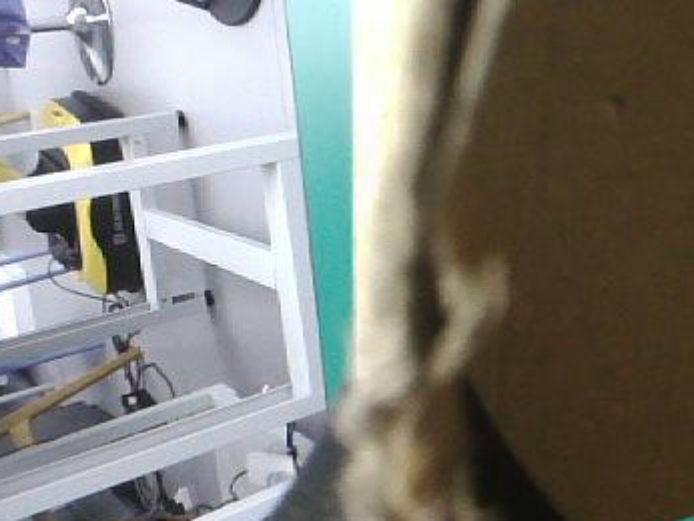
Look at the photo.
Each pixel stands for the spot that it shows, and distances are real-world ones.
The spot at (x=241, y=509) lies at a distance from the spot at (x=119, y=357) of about 180cm.
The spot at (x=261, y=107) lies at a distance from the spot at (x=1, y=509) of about 108cm.
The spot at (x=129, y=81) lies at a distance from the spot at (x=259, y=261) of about 126cm.
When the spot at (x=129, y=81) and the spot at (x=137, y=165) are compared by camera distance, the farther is the spot at (x=129, y=81).
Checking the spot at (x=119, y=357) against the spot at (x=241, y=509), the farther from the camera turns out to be the spot at (x=119, y=357).
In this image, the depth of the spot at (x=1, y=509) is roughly 185cm.
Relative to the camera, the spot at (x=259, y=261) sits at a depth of 225cm.
